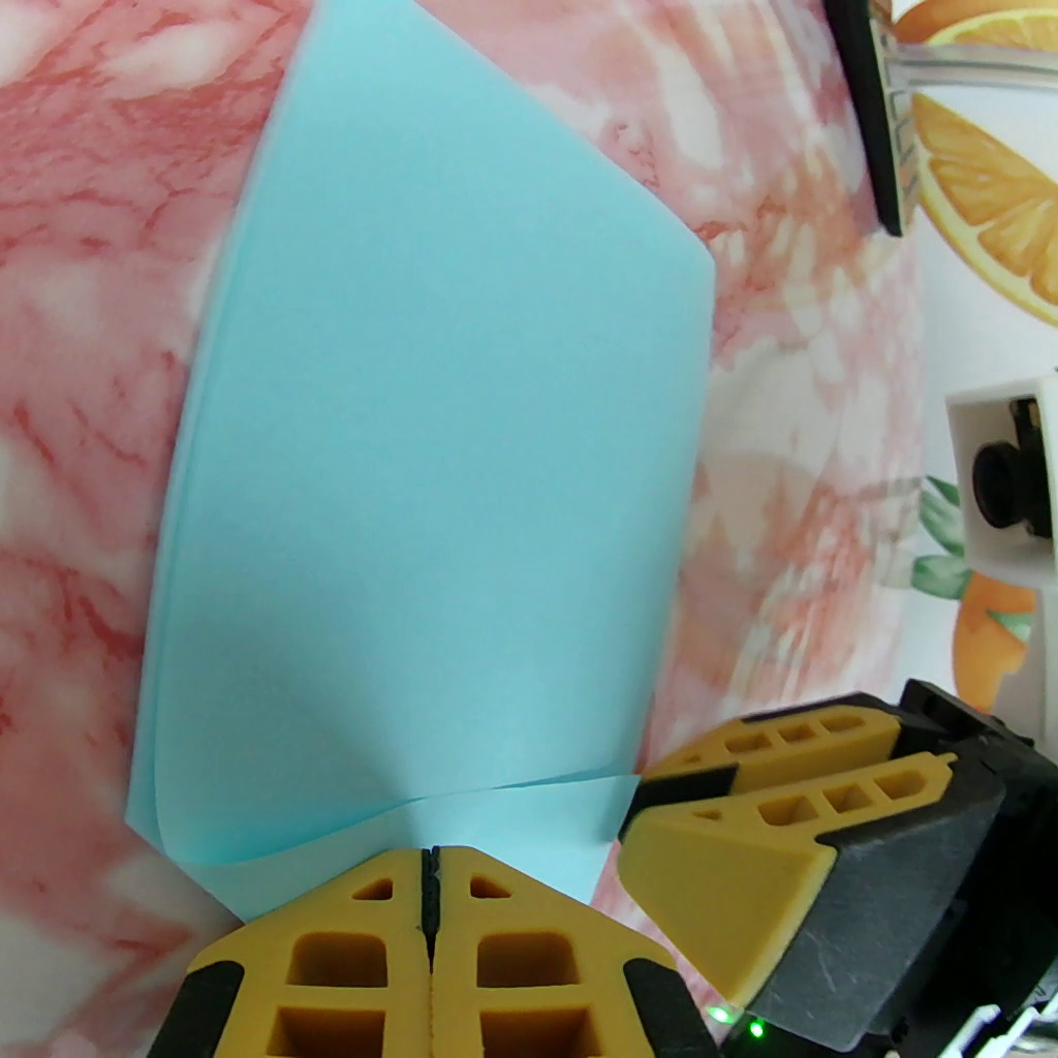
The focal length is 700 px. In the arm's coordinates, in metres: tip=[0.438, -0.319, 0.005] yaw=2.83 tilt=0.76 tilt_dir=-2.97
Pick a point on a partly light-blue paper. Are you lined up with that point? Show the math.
Partly light-blue paper: pixel (430, 494)
Going straight down, the gripper lands at: (389, 855)
Gap right in the picture ≈ 0.005 m
Gap up in the picture ≈ 0.051 m
Picture right, in the arm's axes = (cos(yaw), sin(yaw)) = (cos(2.83), sin(2.83)) = (-0.952, 0.307)
Picture up, in the arm's axes = (-sin(yaw), cos(yaw)) = (-0.307, -0.952)
Move = gap right · picture right + gap up · picture up = 0.005 · (-0.952, 0.307) + 0.051 · (-0.307, -0.952) = (-0.020, -0.047) m
New position = tip + move = (0.438, -0.319) + (-0.020, -0.047) = (0.418, -0.366) m
Distance to move = √((-0.020)² + (-0.047)²) = 0.051 m
Lined up (within 0.02 m)? 0.051 ≥ 0.02, so no
